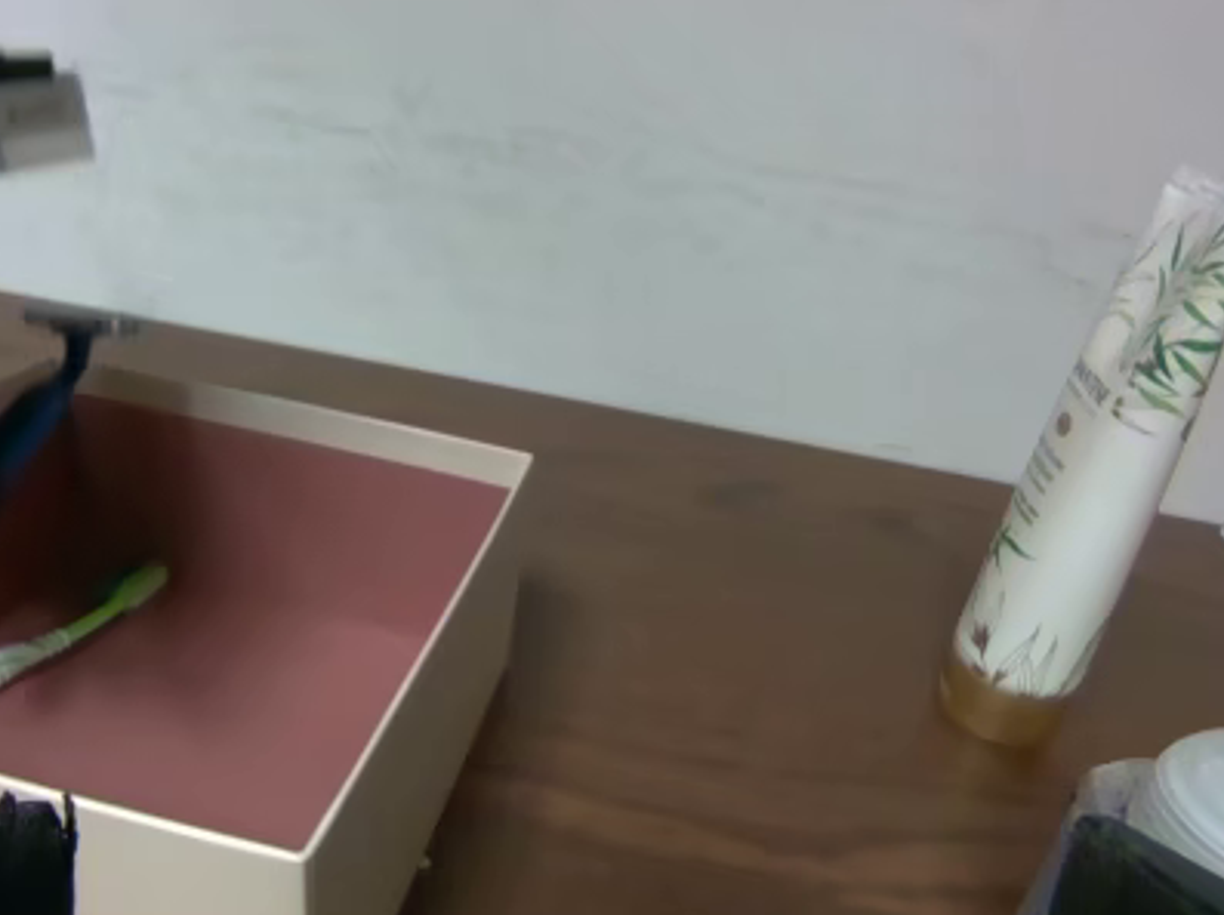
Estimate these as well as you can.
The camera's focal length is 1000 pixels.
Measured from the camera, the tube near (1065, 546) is 34 centimeters away.
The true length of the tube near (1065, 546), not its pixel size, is 20 centimeters.
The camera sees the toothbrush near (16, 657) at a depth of 35 centimeters.
